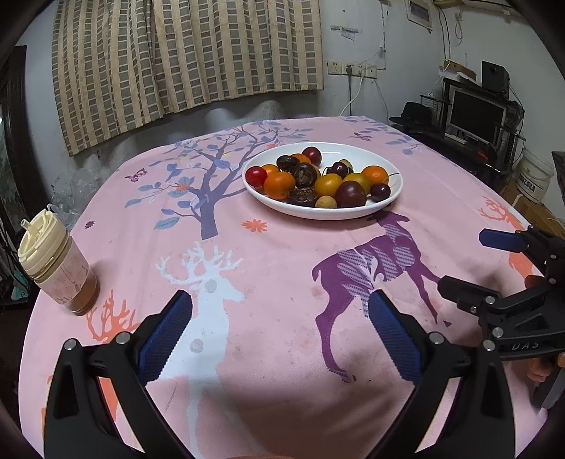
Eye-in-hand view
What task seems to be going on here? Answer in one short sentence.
Someone seems to be using a hand-held gripper to handle items on a table, perhaps the fruit or the container.
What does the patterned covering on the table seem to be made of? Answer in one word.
Fabric
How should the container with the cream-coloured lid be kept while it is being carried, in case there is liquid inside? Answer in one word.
Upright
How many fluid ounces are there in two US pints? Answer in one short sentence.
There are 32 US fluid ounces in two US pints.
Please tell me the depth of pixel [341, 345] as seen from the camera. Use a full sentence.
The image puts pixel [341, 345] at a depth of 15.8 centimeters.
